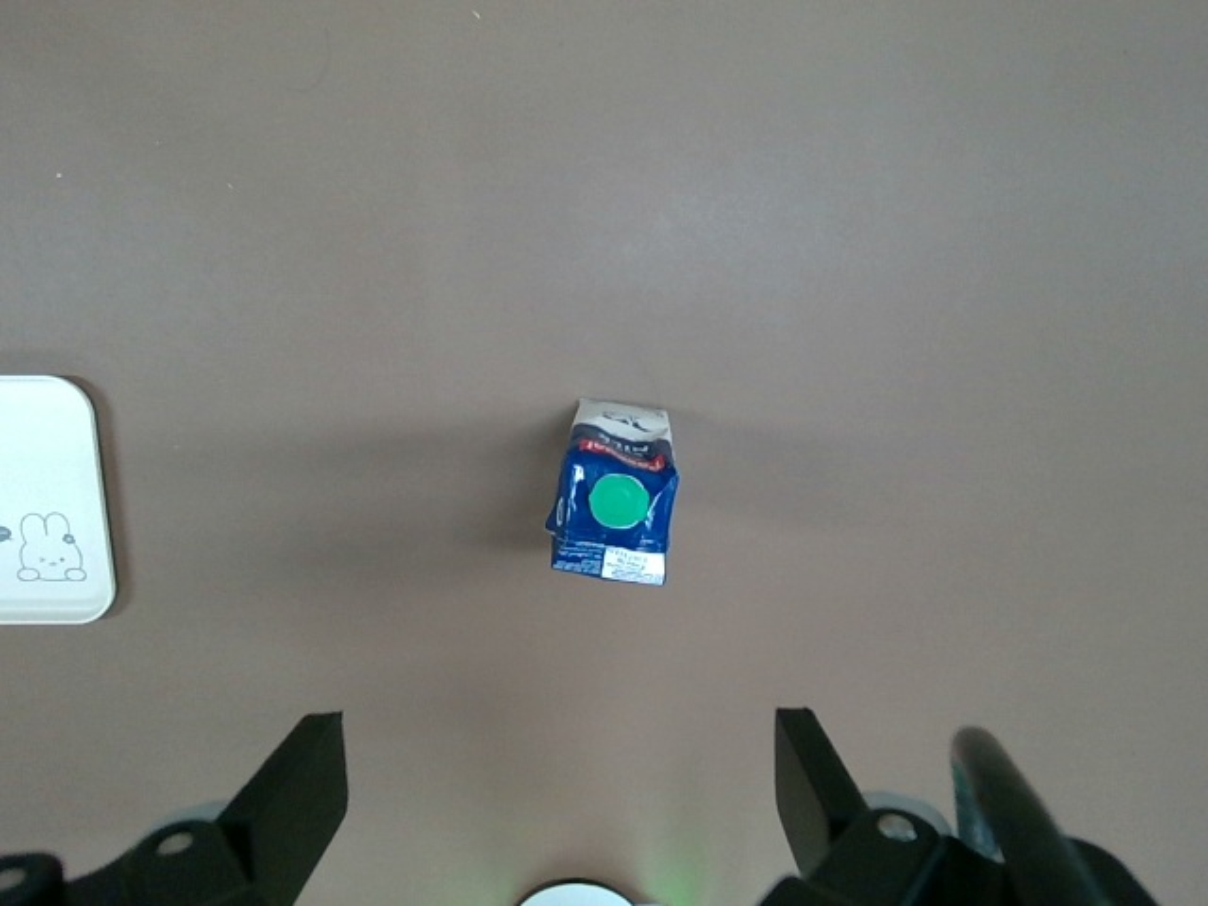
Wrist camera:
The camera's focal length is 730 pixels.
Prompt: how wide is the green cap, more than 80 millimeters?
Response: no

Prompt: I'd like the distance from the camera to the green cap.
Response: about 428 millimeters

